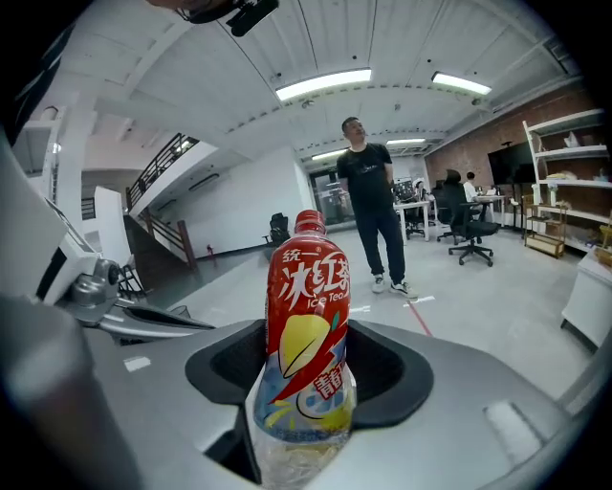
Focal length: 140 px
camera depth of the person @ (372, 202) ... 1.1 m
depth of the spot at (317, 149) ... 3.7 m
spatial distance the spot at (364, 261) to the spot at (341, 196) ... 3.6 m
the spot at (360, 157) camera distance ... 1.1 m
